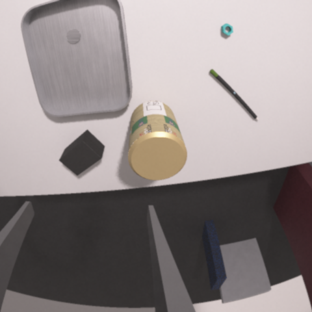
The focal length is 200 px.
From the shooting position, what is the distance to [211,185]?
53.78 inches

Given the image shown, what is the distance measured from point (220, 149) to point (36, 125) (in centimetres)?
34.9

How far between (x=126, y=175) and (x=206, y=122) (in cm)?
18.5

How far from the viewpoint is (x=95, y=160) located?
32.9cm

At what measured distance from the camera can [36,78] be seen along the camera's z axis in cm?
25.8

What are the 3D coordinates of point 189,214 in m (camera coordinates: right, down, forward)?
(0.266, 0.449, 1.537)

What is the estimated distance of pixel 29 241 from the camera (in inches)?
69.44

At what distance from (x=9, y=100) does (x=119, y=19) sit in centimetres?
23.6

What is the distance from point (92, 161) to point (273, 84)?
0.35 metres

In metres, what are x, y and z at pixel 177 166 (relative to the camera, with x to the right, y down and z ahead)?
(0.028, 0.013, 0.256)

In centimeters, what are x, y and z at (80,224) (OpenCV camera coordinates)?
(-61.7, 58.5, 156.0)

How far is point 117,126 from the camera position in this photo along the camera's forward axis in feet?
1.11

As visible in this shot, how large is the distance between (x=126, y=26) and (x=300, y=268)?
1.73 metres

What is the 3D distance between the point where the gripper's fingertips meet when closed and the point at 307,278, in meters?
1.65

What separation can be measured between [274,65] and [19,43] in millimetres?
422

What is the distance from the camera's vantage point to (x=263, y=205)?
156.7cm

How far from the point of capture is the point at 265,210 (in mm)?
1617

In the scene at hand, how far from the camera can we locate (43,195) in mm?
1343

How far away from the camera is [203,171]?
1.352 feet
